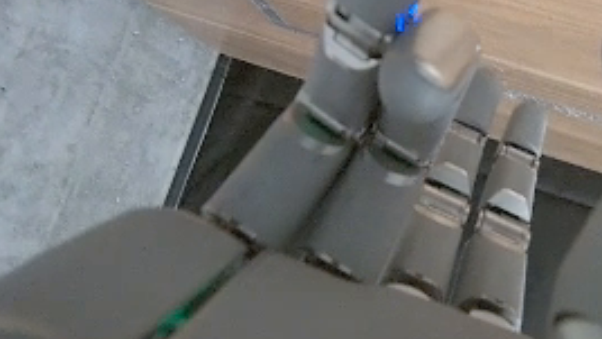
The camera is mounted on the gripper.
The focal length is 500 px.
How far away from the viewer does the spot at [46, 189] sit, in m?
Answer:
0.714 metres.
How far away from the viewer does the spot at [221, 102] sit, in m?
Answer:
0.903 metres.
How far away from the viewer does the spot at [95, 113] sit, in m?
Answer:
0.737 metres.
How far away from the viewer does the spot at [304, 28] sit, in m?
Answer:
0.557 metres.
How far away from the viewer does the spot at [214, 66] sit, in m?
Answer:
0.911 metres.
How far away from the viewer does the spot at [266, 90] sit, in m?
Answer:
0.869 metres.
